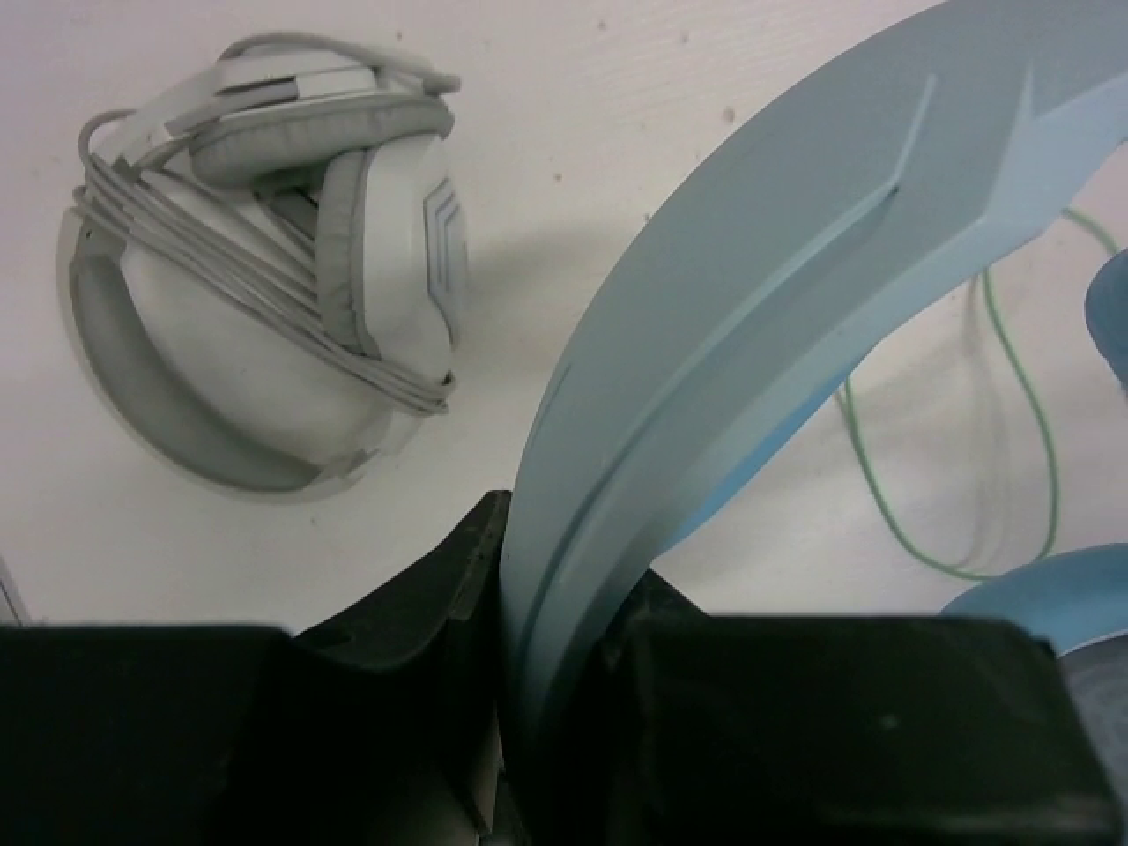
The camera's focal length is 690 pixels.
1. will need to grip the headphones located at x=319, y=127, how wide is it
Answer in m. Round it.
approx. 0.19 m
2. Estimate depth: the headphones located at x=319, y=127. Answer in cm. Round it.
approx. 27 cm
